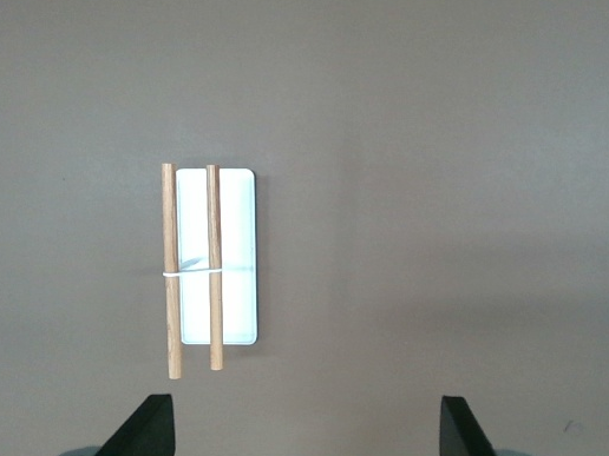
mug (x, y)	not found
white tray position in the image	<238, 305>
